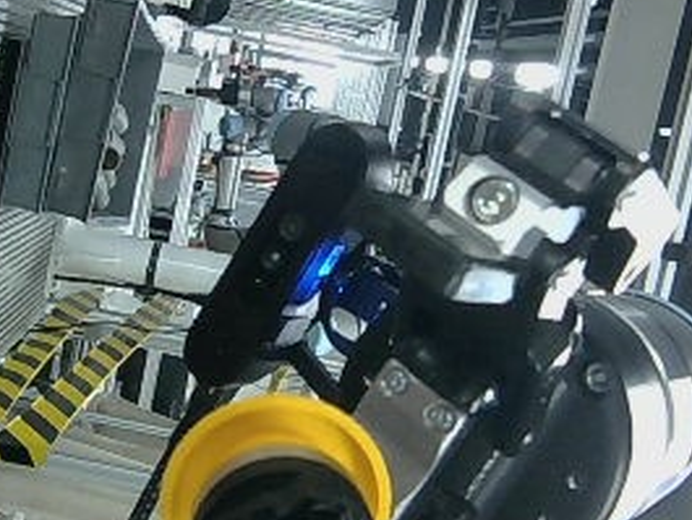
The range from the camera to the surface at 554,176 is 225mm.
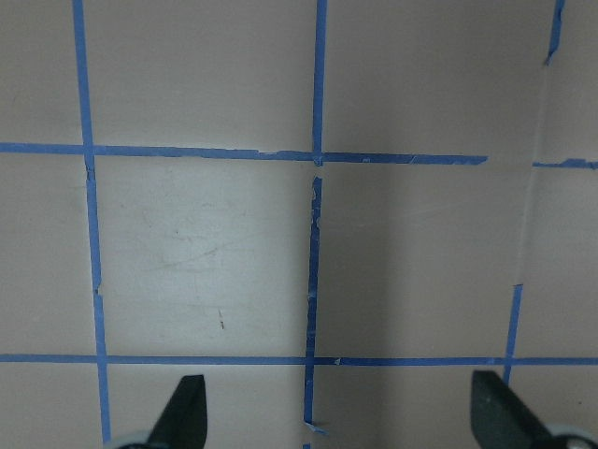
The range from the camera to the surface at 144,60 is 440mm.
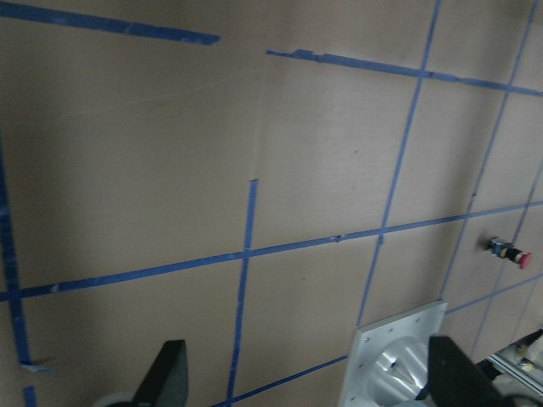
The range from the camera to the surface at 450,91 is 589mm.
